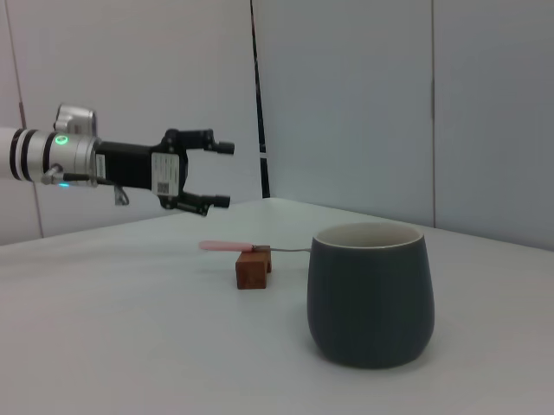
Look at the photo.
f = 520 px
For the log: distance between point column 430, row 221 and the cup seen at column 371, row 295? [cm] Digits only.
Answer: 43.4
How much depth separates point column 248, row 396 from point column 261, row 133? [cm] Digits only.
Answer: 74.8
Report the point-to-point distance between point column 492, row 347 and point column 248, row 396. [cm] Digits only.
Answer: 19.0
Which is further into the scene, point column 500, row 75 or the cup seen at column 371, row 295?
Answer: point column 500, row 75
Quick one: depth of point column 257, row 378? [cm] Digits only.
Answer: 37.9
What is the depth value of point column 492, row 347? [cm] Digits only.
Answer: 40.5
